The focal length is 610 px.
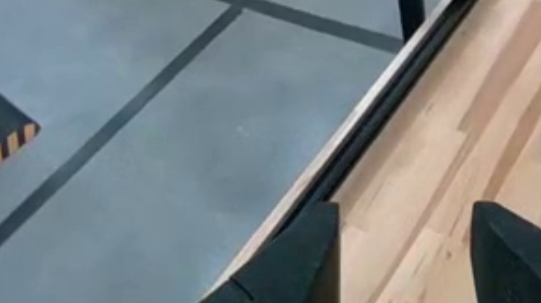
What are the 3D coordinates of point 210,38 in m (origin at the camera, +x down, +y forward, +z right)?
(-0.430, 2.334, -0.218)

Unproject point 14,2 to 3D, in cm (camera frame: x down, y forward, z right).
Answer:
(-67.7, 289.4, -114.4)

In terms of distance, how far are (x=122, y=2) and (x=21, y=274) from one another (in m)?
1.28

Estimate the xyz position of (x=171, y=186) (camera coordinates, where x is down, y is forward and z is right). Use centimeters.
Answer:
(10.3, 190.4, -29.1)

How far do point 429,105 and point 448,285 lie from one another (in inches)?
8.40

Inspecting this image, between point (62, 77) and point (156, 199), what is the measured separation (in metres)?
0.81

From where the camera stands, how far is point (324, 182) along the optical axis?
0.60 metres

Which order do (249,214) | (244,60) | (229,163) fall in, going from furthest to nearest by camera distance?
(244,60)
(229,163)
(249,214)

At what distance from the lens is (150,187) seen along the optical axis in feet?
6.31

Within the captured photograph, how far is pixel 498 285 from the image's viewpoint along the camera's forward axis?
0.287ft

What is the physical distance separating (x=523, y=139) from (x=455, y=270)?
16.1cm

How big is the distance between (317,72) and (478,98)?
143.6 cm

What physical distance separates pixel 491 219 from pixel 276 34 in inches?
86.46

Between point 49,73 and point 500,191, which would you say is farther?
point 49,73

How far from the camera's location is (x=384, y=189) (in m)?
0.59

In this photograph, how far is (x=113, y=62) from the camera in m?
2.40

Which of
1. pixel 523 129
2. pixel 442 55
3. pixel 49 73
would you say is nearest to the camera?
pixel 523 129

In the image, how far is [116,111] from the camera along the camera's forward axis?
219.8 centimetres

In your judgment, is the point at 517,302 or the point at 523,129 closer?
the point at 517,302

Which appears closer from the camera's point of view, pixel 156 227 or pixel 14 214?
pixel 156 227

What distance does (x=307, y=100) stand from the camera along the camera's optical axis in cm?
197.8

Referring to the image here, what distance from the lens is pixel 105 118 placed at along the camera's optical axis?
2192mm

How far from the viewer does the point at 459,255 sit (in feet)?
1.71
